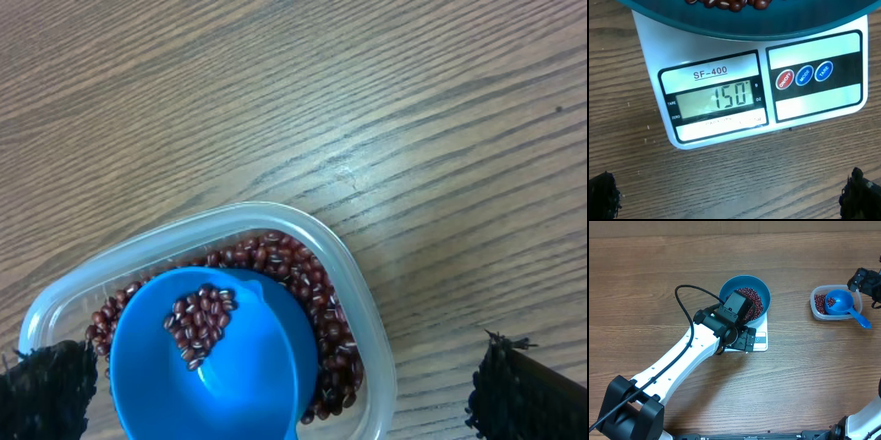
Sideways and up-down adjustment to point the claw at the scale near (x=653, y=43)?
(A) right by 2.1 inches, up by 1.5 inches
(B) left by 2.1 inches, down by 1.5 inches
(C) left by 2.1 inches, up by 1.5 inches
(D) right by 2.1 inches, down by 1.5 inches

C

Could you tell me the side and height adjustment to line the gripper up with the bowl near (x=794, y=22)?
(A) right by 1.0 inches, down by 2.3 inches
(B) left by 1.0 inches, down by 2.3 inches
(C) left by 1.0 inches, up by 2.3 inches
(D) right by 1.0 inches, up by 2.3 inches

D

How far must I push the gripper forward so the fingertips line up with the bowl near (x=794, y=22)?
(A) 4.3 inches
(B) 1.2 inches
(C) 2.3 inches

B

